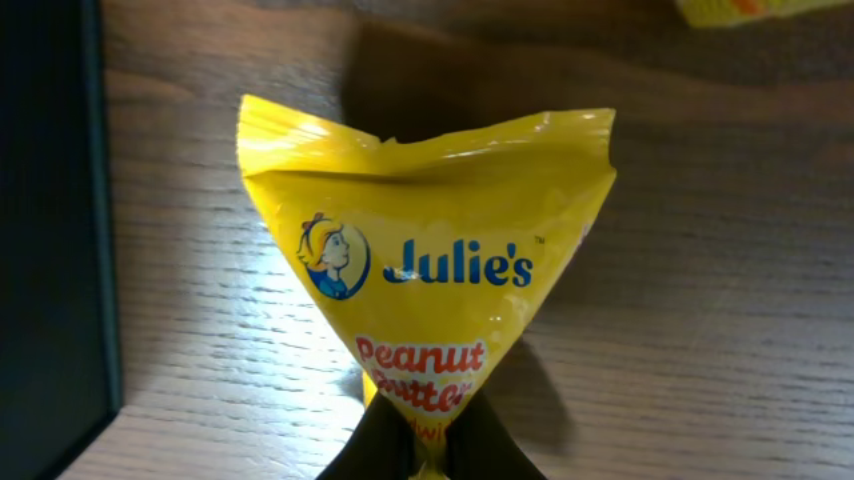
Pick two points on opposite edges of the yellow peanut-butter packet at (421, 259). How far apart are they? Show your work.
Actual size ≈ 5.3 cm
Opposite edges: (415, 434), (426, 140)
Size in the image = √((426 − 415)² + (434 − 140)²) = 294 px
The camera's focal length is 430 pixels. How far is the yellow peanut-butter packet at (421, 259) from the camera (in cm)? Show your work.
Depth = focal length × actual size / size in the image = 430 × 5.3 / 294 = 7.8 cm
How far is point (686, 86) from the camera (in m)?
0.089
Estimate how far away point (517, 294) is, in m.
0.072
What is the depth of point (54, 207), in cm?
9.2
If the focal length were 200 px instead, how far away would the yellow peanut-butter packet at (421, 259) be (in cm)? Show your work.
Depth = focal length × actual size / size in the image = 200 × 5.3 / 294 = 3.6 cm
